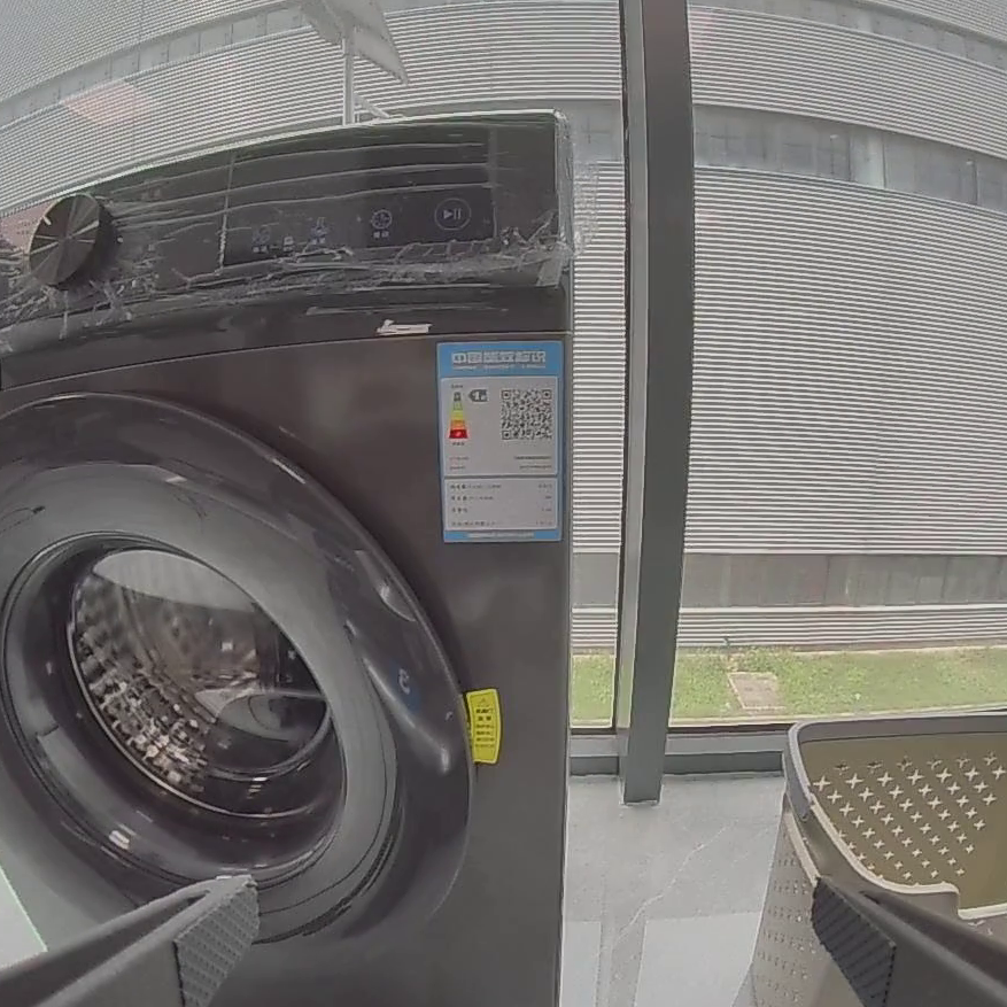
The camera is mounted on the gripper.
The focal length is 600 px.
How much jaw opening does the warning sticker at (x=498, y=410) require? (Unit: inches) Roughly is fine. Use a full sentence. The warning sticker at (x=498, y=410) has a width of 3 inches.
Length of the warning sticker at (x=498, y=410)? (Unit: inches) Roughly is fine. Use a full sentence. Judging from the image, the warning sticker at (x=498, y=410) is about 4 inches long.
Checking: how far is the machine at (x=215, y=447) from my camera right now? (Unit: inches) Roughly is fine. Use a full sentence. The distance from the camera to the machine at (x=215, y=447) is 13 inches.
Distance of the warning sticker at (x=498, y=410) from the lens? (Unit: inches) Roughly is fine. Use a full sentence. Relative to the camera, the warning sticker at (x=498, y=410) sits at a depth of 12 inches.
